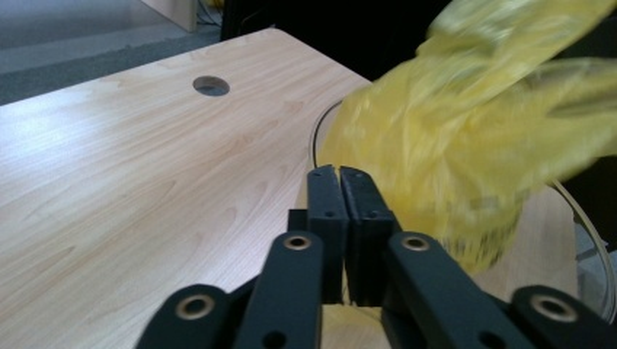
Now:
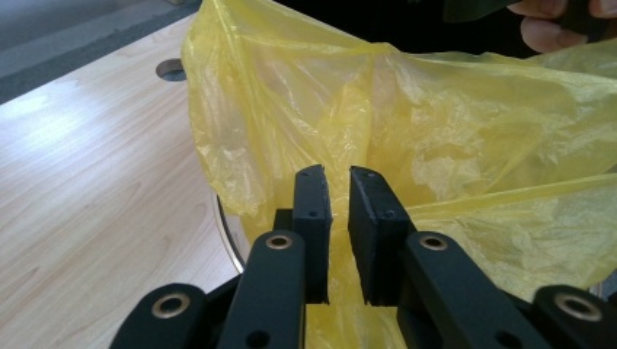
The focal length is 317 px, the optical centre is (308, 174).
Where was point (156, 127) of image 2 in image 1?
[191, 133]
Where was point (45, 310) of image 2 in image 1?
[80, 288]
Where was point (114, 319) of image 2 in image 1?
[145, 304]
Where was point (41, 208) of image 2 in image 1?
[80, 192]
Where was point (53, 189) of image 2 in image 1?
[92, 176]
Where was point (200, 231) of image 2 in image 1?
[230, 233]
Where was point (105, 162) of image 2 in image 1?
[142, 158]
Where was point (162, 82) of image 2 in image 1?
[197, 94]
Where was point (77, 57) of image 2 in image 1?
[85, 65]
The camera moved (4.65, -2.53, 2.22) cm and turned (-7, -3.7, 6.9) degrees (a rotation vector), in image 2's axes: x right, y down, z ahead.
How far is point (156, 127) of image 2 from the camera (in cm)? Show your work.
In image 1: (191, 133)
Lens distortion: small
Corrected for the turn = (191, 133) rotated by (7, 3.7, -6.9) degrees = (205, 108)
Shift in x = 205 - 156 = 49 px
Pixels from centre = 205 - 308 = -103 px
Depth = (focal length * move right - pixels from centre * move ahead) / shift = (317 * 4.65 - (-103) * 2.22) / 49 = (1474.05 - (-228.66)) / 49 = 1702.71 / 49 = 34.7 cm
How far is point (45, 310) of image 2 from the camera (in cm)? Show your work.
In image 1: (80, 288)
Lens distortion: small
Corrected for the turn = (80, 288) rotated by (7, 3.7, -6.9) degrees = (129, 265)
Shift in x = 129 - 45 = 84 px
Pixels from centre = 129 - 308 = -179 px
Depth = (focal length * move right - pixels from centre * move ahead) / shift = (317 * 4.65 - (-179) * 2.22) / 84 = (1474.05 - (-397.38)) / 84 = 1871.43 / 84 = 22.3 cm
